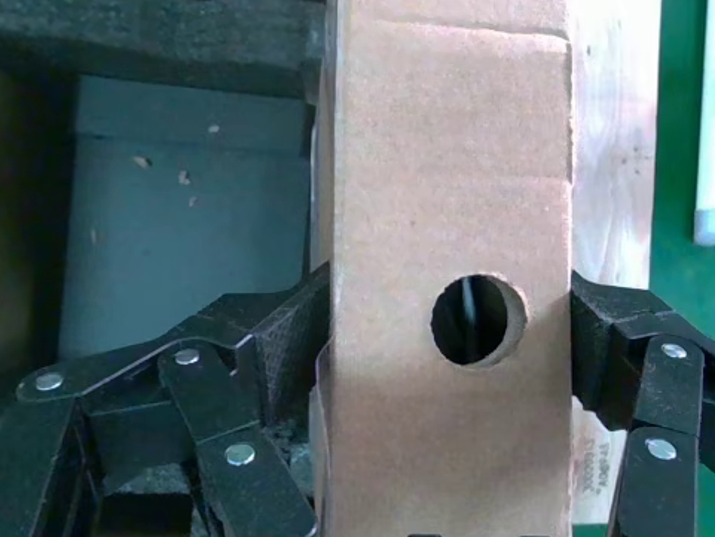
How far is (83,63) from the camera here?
1.424 ft

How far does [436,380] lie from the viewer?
133mm

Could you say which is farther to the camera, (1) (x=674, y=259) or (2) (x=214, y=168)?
(1) (x=674, y=259)

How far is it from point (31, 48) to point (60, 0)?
0.128ft

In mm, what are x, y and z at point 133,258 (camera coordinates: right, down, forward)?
(-168, -8, 505)

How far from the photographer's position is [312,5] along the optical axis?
0.400m

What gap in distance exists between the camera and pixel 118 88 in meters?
0.472

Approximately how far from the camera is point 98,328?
50.5 centimetres

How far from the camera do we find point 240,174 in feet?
1.662

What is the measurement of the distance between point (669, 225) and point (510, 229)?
3.616 ft

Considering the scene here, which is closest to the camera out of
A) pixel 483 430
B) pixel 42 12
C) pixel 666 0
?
pixel 483 430

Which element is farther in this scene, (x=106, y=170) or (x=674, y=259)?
(x=674, y=259)

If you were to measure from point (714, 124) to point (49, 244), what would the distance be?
1051 millimetres

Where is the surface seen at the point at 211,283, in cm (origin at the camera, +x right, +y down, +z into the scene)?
(-11.1, 1.1, 51.4)

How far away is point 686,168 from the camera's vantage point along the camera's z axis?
3.589 ft

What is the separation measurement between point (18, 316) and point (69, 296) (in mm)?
35

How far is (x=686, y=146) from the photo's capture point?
3.576 feet

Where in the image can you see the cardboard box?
(446, 174)
